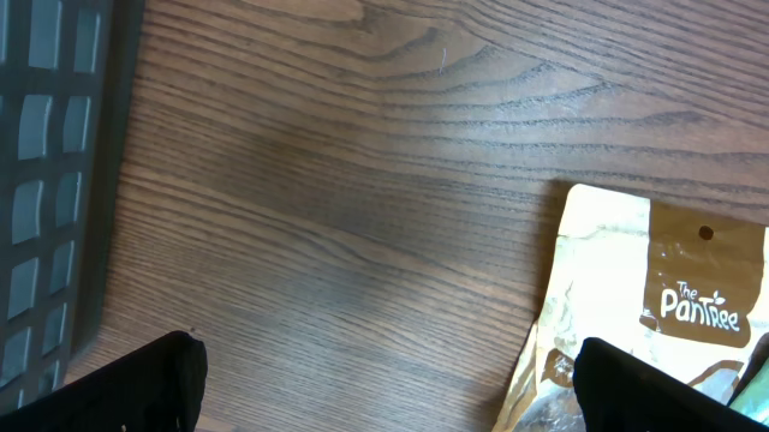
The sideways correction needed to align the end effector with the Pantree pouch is 13.6 cm to the right.
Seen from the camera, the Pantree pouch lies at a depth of 19.3 cm.
